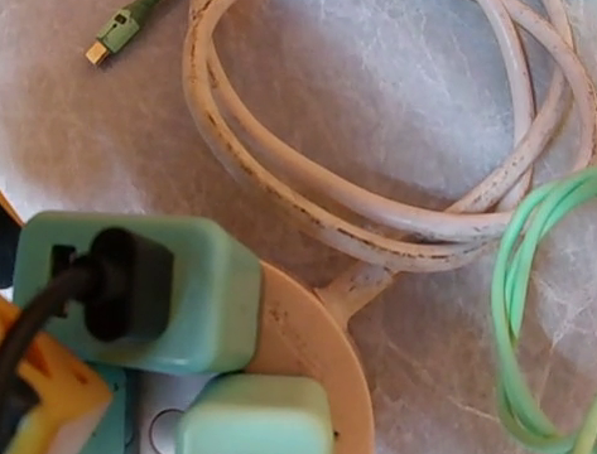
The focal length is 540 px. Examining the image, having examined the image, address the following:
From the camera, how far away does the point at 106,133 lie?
0.17 metres

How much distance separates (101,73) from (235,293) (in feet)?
0.36

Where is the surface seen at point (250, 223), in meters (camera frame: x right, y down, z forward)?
(-0.014, -0.001, 0.159)

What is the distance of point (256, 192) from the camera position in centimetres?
15.1

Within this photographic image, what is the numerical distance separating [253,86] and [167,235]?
0.09 m

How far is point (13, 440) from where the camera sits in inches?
1.93

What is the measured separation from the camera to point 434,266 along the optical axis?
14.5 centimetres

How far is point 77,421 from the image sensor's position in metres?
0.06

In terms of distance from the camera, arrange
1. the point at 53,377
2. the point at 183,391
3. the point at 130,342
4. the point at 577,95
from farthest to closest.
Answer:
1. the point at 577,95
2. the point at 183,391
3. the point at 130,342
4. the point at 53,377

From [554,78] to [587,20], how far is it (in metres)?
0.03

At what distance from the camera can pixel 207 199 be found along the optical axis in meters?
0.16

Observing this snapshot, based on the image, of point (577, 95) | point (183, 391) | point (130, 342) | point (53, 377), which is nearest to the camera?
point (53, 377)

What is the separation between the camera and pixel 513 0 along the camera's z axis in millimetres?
152

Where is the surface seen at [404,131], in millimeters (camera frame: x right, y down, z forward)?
(33, -29, 158)

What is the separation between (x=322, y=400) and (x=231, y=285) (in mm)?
28

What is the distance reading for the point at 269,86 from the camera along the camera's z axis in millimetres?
164

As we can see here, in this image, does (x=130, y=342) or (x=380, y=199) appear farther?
(x=380, y=199)

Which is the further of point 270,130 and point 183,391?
point 270,130

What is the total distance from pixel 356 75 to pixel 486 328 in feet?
0.28

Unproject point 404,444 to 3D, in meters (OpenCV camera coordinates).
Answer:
(0.033, 0.065, 0.149)

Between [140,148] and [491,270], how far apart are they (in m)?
0.12

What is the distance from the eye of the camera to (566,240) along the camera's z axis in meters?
0.15
